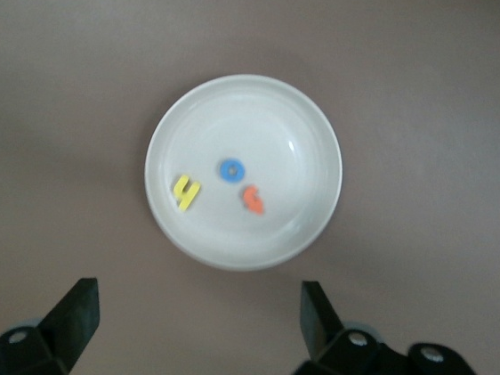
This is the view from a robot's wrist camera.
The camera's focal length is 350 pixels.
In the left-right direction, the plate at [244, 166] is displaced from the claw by 1.3 inches to the right.
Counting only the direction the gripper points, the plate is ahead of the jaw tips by 8.0 inches.
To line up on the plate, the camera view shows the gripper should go up.
